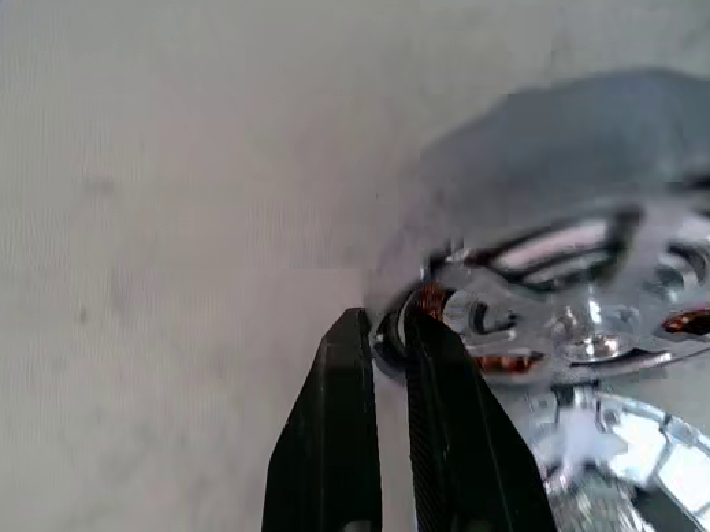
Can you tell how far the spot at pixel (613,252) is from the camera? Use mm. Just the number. 80
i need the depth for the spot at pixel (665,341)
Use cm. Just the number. 10.5
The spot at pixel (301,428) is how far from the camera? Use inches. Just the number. 2.9
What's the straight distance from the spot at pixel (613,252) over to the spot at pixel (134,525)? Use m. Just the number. 0.124
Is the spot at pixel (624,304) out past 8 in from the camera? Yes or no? no
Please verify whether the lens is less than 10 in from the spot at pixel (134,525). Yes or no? yes
